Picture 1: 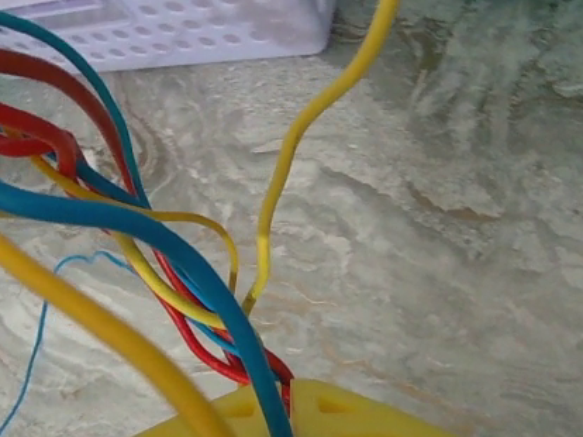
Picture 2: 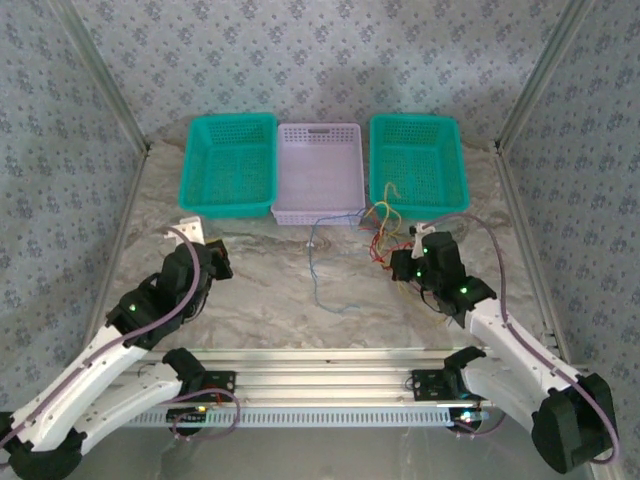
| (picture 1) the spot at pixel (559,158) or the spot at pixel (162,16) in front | the spot at pixel (559,158) |
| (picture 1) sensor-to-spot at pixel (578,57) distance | 22.7 centimetres |
